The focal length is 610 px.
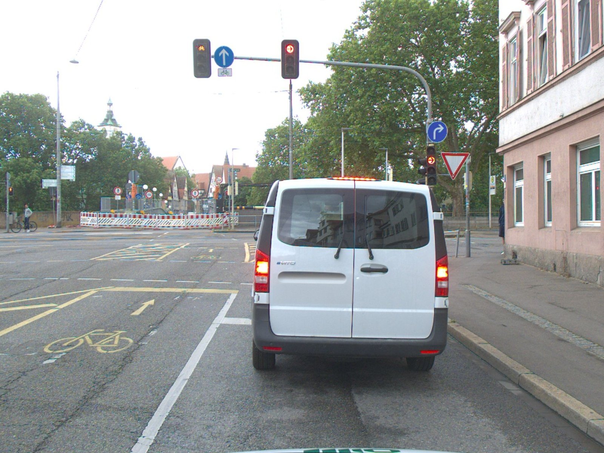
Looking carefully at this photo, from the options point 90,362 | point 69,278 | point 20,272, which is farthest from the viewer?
point 20,272

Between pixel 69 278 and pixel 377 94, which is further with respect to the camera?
pixel 377 94

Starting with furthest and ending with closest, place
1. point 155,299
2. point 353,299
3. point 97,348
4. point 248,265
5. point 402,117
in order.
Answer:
point 402,117 → point 248,265 → point 155,299 → point 97,348 → point 353,299

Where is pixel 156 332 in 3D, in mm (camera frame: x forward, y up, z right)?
(8078, -1324, -1908)

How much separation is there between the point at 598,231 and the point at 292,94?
3532cm

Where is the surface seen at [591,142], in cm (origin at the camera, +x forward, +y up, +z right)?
(1315, 176, 635)

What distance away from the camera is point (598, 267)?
40.8ft

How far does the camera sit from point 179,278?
542 inches

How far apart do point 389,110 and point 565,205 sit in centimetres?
2736

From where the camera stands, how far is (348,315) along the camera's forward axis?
546 centimetres

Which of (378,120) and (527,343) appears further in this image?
(378,120)

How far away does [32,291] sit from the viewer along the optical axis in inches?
453

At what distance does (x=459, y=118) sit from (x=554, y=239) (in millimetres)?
30027

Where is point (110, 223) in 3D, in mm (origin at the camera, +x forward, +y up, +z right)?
(45856, 234, -14302)

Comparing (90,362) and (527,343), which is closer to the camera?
(90,362)

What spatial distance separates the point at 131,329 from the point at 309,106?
38.4m

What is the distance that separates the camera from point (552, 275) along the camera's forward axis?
1409cm

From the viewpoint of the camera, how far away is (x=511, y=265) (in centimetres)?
1679

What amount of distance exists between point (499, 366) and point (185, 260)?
13.2m

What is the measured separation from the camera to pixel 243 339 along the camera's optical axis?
7.74 meters

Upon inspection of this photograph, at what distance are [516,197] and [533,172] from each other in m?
2.39

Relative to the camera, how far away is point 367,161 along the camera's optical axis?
4961cm

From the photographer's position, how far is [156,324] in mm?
8519
